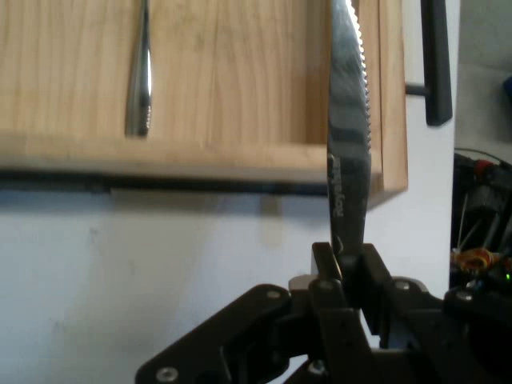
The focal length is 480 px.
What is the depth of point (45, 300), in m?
0.382
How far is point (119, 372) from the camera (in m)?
0.375
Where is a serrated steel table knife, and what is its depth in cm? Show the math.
Position in the image: (349, 162)
Endpoints: (328, 136), (369, 136)
Size in pixels = 369 - 328 = 41 px
True size ≈ 1.4 cm
Distance from the camera = focal length * true size / size in pixels = 480 * 1.4 / 41 = 16.4 cm
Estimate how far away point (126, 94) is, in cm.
41.3
